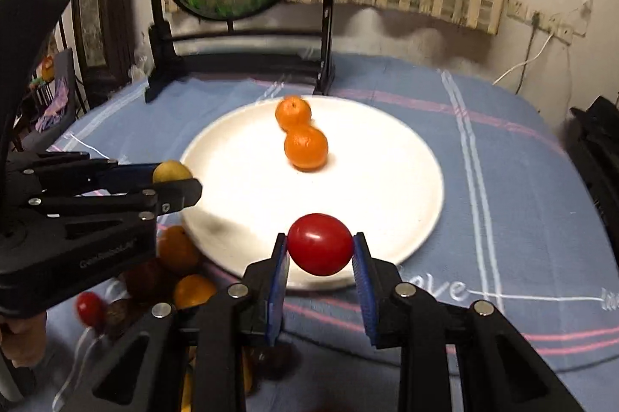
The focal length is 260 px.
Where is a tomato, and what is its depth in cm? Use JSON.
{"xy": [319, 241], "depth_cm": 10.9}
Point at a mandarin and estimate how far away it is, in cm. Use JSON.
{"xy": [293, 112], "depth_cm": 30.1}
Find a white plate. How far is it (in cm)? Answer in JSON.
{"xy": [379, 181], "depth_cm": 26.2}
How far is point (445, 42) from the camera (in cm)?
84.1
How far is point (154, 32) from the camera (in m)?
0.38
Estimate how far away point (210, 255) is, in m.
0.16
